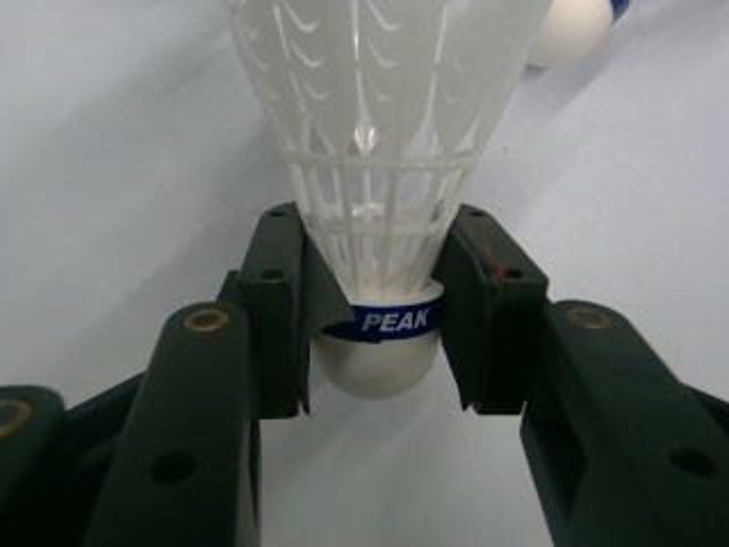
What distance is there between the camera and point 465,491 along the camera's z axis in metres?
0.123

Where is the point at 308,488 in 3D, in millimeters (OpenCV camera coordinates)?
(-13, 51, 116)

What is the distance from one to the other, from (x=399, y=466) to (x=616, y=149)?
4.09 inches

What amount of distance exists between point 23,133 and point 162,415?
0.092m

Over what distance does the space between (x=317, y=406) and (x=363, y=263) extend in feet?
0.170

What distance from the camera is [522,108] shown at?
0.135 m

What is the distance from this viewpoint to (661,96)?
14.4 centimetres

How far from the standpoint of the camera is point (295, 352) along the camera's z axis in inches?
3.26

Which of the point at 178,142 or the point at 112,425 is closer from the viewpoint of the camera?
the point at 112,425

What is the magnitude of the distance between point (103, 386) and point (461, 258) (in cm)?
8.4

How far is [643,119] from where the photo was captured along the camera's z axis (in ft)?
0.466

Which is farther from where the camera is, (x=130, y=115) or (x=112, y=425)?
(x=130, y=115)

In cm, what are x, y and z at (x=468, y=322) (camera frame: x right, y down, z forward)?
(1.7, 0.8, 8.4)

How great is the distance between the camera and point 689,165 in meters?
0.144

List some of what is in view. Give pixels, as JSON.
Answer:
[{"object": "shuttlecock", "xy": [381, 172]}]

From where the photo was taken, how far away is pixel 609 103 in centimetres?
14.1

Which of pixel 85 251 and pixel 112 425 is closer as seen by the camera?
pixel 112 425

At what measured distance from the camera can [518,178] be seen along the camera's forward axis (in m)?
0.133
